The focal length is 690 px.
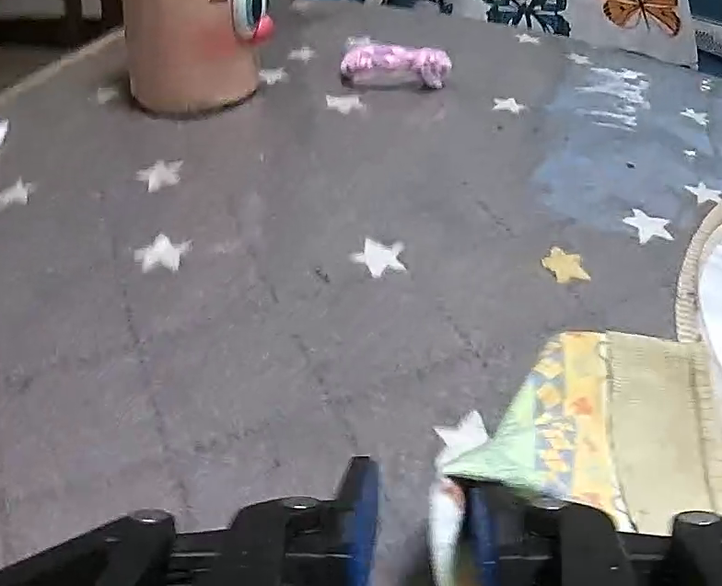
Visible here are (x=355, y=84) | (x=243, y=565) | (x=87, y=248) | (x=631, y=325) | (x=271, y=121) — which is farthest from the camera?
(x=355, y=84)

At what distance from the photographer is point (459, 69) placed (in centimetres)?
45.1

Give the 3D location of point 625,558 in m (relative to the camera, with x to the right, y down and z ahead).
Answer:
(0.035, 0.036, 0.082)

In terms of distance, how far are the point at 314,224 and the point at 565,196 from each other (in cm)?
12.2

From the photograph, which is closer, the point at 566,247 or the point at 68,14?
the point at 566,247

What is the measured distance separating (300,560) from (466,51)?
453 mm

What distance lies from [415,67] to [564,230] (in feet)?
0.55

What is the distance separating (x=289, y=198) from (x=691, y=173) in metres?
0.22

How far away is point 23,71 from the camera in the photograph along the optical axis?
7.619 feet

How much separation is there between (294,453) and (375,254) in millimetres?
104

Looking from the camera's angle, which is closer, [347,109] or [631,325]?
[631,325]

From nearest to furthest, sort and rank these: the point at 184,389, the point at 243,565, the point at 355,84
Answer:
1. the point at 243,565
2. the point at 184,389
3. the point at 355,84

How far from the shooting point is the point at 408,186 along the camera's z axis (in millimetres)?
319

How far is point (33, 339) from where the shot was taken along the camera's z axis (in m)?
0.23

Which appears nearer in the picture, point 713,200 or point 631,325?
point 631,325

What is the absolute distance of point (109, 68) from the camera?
445mm

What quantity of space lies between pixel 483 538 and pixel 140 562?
0.05 m

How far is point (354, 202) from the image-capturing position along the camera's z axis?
30.7cm

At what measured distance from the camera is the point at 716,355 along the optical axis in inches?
9.20

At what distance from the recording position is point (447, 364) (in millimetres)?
227

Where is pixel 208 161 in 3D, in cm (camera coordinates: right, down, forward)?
(-7.7, -6.6, 33.6)

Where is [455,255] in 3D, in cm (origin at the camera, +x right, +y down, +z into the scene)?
(3.8, -1.5, 27.6)

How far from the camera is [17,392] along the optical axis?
0.693ft
